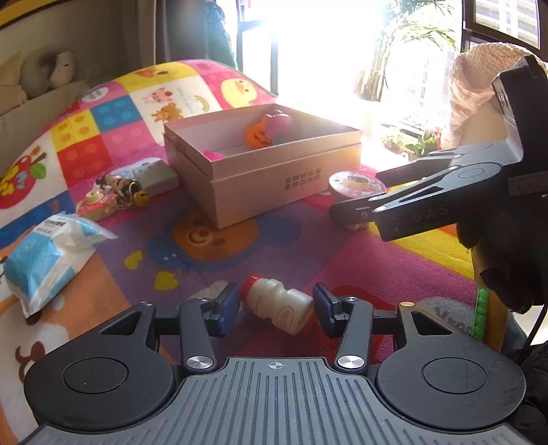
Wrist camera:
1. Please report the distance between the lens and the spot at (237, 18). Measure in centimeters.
245 centimeters.
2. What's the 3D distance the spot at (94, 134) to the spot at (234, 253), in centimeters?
I get 41 centimeters.
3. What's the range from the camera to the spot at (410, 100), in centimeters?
The spot at (410, 100) sits about 153 centimeters away.
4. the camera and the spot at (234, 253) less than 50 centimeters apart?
Yes
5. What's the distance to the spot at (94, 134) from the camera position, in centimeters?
38 centimeters, roughly.
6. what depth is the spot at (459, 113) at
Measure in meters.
The camera is 0.67 meters from the spot at (459, 113).
